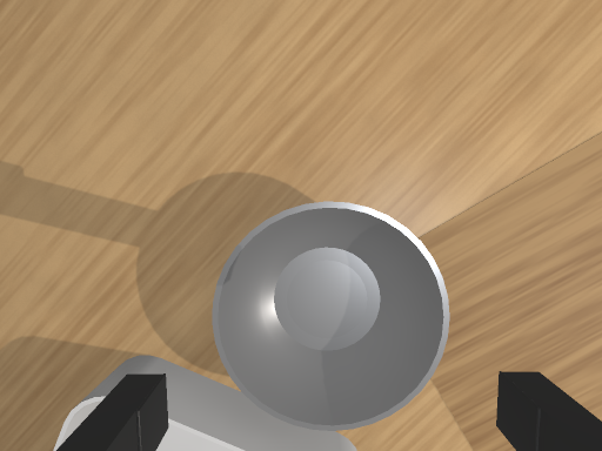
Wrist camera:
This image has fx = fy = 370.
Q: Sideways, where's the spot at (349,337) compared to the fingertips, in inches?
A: Right: 0.7 inches.
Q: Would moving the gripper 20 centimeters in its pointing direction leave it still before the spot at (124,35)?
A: No.
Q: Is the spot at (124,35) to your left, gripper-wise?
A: Yes.
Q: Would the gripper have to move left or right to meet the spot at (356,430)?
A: Right.
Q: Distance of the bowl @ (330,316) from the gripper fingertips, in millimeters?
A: 105 millimeters.
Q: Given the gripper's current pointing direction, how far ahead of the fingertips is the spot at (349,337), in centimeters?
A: 10.4 centimeters.
